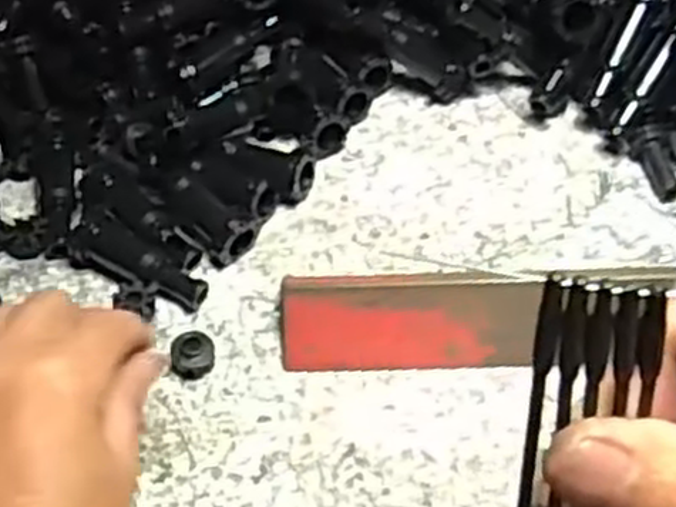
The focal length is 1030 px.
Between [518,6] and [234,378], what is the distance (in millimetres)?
253

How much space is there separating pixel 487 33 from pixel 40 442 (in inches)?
12.85

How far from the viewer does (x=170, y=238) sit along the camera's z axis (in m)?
0.470

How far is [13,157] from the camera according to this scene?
502mm

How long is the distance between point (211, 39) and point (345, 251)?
5.52 inches

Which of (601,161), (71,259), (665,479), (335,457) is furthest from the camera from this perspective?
(601,161)

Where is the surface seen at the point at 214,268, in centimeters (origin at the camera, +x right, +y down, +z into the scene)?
(-5.7, 0.7, 47.1)

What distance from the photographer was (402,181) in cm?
51.0

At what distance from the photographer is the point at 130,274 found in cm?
45.4

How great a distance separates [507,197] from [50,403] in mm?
265

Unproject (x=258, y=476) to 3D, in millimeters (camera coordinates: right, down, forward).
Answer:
(-31, 86, 405)

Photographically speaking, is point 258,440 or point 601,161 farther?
point 601,161

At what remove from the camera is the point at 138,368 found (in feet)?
1.218

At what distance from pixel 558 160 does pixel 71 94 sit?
24.7 cm

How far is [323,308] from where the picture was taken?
440 millimetres

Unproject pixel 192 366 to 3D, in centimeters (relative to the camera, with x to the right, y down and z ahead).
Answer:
(-6.1, 4.7, 43.2)

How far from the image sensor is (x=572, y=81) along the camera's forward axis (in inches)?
21.30

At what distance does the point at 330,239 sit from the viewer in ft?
1.590

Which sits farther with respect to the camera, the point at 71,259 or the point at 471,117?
the point at 471,117

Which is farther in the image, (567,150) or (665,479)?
(567,150)

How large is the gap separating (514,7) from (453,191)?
4.35 inches

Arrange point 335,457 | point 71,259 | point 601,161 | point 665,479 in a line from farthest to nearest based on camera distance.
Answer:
point 601,161
point 71,259
point 335,457
point 665,479

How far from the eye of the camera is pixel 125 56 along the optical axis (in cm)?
52.5
